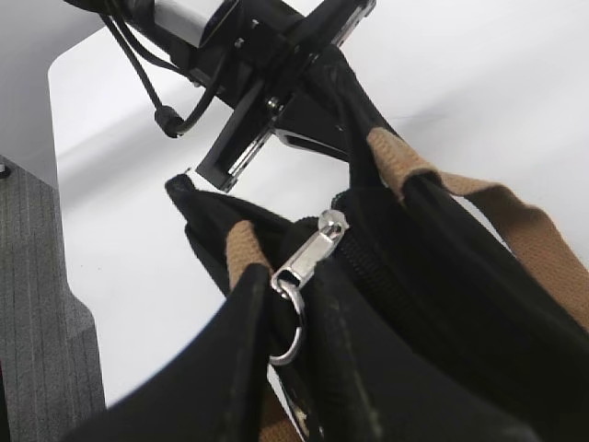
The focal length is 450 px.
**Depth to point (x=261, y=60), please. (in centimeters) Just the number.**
22.9

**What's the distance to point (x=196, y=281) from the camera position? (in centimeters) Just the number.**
38.3

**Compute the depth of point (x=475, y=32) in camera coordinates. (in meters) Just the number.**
0.393

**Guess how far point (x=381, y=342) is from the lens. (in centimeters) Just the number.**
8.1

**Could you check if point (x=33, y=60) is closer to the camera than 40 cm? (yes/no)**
No.

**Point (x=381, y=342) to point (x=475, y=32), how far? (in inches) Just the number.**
15.1

